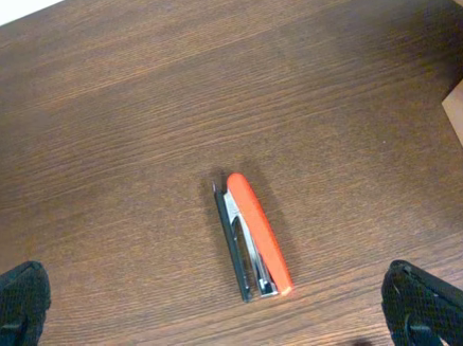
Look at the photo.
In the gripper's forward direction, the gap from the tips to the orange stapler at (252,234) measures 14.7 cm.
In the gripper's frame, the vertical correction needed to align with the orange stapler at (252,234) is 10.3 cm down.
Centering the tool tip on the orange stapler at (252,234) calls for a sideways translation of 2.7 cm to the right.
